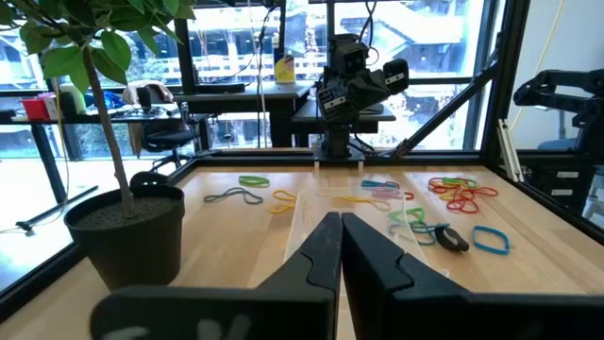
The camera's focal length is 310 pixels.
Between the spot at (418, 15) and the spot at (469, 94), the lens is nearest to the spot at (469, 94).
The spot at (222, 47) sits 278 centimeters from the camera.
Of the spot at (446, 263) and the spot at (500, 85), the one farther from the camera is the spot at (500, 85).
The spot at (489, 140) is at a depth of 72 centimeters.
The picture puts the spot at (185, 174) at a depth of 73 centimeters.
